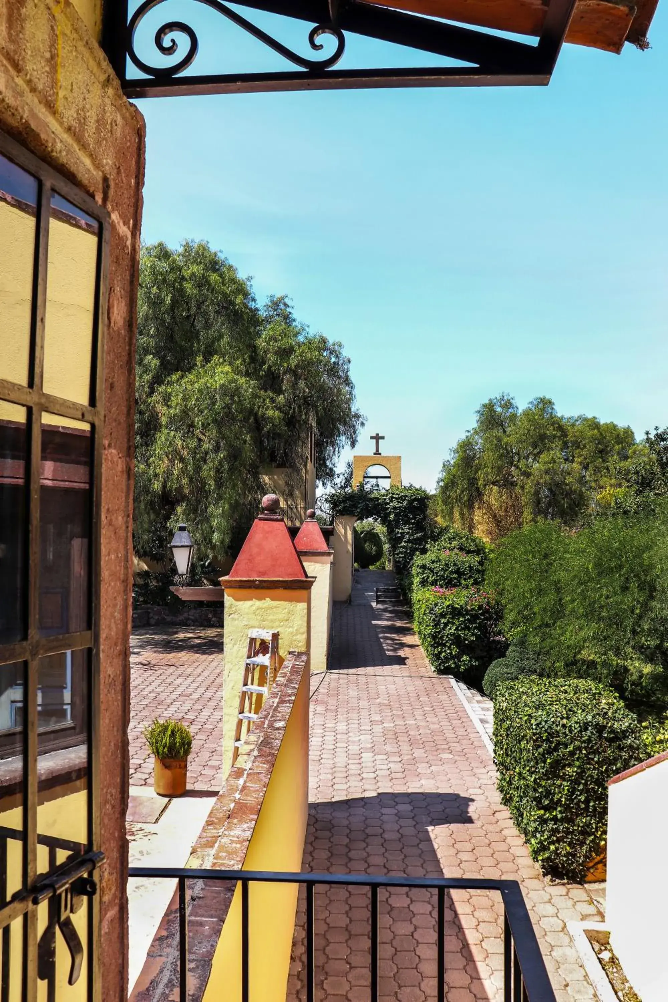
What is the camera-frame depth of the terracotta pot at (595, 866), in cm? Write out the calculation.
Edge pixels: (602, 846), (602, 882)
Actual size across the line of sight ≈ 32.1 cm
Size in pixels = 882 − 846 = 36 px
Focal length ≈ 680 px
Distance = focal length × actual size ÷ size in pixels = 680 × 32.1 ÷ 36 = 606.3 cm
